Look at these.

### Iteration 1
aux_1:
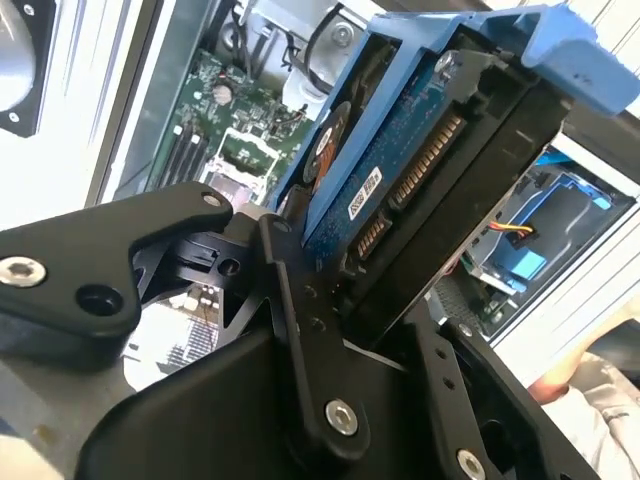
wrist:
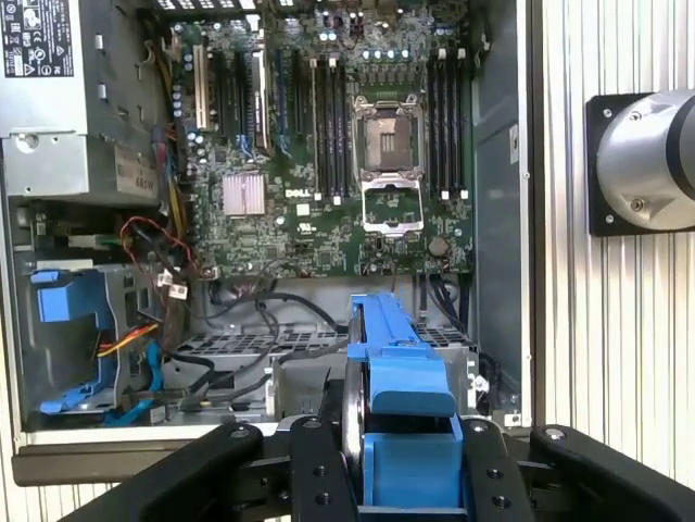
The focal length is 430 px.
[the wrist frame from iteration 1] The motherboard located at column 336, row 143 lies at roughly 0.460 metres from the camera.
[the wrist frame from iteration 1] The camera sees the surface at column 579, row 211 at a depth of 0.497 metres.

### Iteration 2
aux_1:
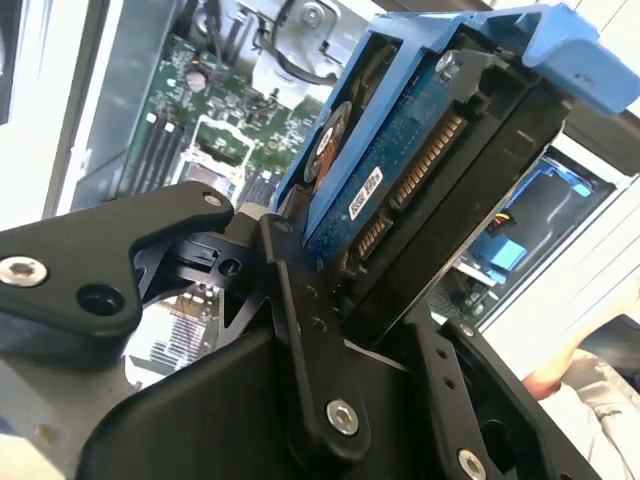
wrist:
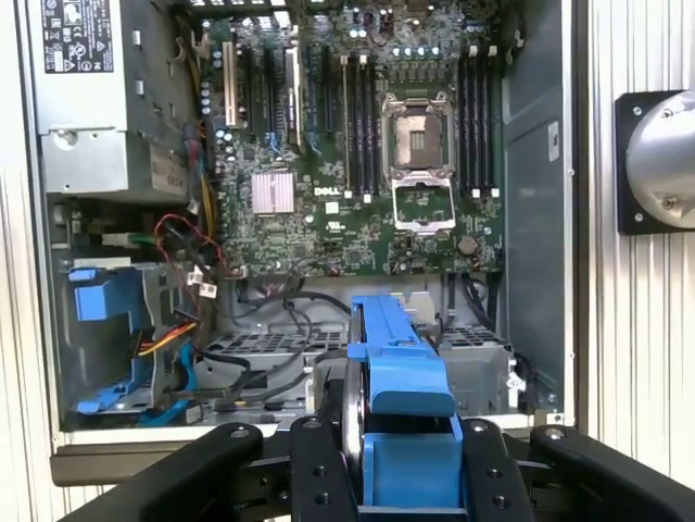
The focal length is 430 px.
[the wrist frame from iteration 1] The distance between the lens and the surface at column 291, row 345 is 0.427 metres.
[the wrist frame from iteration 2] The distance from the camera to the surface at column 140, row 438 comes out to 0.326 metres.
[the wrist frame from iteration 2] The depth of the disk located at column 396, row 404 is 0.094 metres.
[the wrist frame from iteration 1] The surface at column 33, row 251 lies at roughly 0.341 metres from the camera.
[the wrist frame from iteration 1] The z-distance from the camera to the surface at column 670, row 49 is 0.483 metres.
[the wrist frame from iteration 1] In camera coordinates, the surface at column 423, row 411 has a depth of 0.093 metres.
